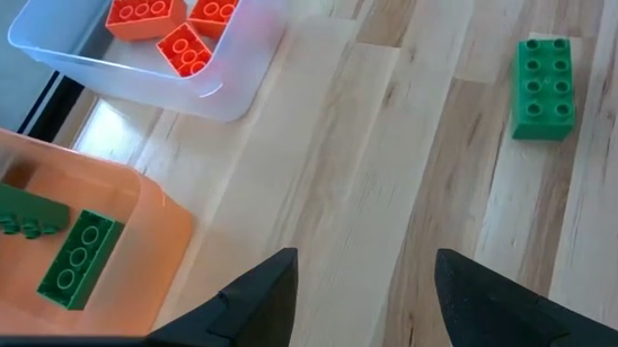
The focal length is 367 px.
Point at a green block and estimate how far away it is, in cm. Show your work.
Position in the image: (543, 89)
Opposite edges: (543, 38), (543, 139)
Size in the image = 139 - 38 = 101 px
Physical size ≈ 6.6 cm
Distance = focal length * physical size / size in the image = 367 * 6.6 / 101 = 24.0 cm
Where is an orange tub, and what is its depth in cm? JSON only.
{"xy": [24, 266], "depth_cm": 27.9}
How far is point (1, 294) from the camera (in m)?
0.275
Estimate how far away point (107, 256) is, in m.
0.252
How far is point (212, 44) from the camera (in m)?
0.311
